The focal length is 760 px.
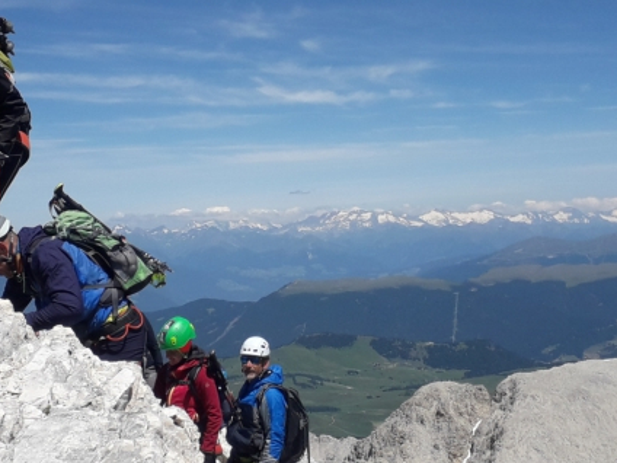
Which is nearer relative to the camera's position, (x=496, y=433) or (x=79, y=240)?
(x=79, y=240)

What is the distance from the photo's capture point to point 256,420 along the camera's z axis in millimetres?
10219

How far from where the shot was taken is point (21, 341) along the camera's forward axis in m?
9.97

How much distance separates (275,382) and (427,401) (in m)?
22.8

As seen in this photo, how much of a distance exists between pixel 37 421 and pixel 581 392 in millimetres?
26904

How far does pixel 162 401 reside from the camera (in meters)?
11.5

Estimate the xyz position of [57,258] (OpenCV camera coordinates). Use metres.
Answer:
(-3.46, 0.37, 10.45)

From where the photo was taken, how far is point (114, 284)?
36.4 feet

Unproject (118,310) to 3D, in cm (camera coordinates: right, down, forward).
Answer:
(-281, 117, 1124)

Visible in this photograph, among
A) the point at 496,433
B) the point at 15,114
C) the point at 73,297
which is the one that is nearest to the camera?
the point at 15,114

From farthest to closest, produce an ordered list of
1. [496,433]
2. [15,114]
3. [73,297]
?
[496,433]
[73,297]
[15,114]

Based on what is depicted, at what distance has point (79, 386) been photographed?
9316 millimetres

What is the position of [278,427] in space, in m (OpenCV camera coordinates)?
(-0.40, 2.60, 10.19)

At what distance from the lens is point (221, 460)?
11261 mm

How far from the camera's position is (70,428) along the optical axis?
8143 mm

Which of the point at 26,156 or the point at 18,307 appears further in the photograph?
the point at 18,307

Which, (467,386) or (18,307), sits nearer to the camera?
(18,307)

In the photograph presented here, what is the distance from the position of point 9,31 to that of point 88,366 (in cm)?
430

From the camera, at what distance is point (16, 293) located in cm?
1090

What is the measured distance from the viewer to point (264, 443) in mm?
10166

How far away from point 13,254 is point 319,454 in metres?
26.6

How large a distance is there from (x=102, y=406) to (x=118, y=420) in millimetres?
462

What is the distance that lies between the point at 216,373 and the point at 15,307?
3.08m
